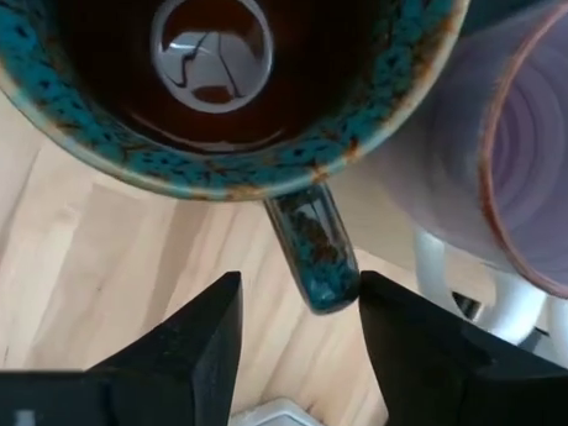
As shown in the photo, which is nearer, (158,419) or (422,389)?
(158,419)

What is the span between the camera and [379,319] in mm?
91

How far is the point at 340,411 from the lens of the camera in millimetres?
398

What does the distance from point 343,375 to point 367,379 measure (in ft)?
0.083

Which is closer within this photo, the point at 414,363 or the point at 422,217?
the point at 414,363

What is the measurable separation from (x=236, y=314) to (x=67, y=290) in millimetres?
296

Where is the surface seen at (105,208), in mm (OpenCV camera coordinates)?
(-147, -4, 321)

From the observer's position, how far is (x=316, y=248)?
9.5cm

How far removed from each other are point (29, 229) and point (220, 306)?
0.989 ft

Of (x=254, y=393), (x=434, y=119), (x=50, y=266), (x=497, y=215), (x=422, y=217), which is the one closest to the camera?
(x=497, y=215)

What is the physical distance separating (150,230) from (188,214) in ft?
0.114

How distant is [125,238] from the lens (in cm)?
32.9

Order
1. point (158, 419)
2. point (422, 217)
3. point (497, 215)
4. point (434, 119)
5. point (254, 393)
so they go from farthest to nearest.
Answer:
point (254, 393), point (422, 217), point (434, 119), point (497, 215), point (158, 419)

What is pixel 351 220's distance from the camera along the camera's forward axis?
211mm

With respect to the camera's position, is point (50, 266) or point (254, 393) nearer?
point (50, 266)

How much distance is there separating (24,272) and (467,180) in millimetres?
339

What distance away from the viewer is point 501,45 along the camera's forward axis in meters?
0.109

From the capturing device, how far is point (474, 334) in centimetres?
7.0

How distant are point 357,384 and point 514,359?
0.368 meters

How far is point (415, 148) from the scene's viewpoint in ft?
0.463

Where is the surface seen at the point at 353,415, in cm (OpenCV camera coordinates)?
(7.0, 20.5, 40.1)

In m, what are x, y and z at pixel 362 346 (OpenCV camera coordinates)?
(0.076, 0.130, 0.390)

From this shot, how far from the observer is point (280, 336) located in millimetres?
372
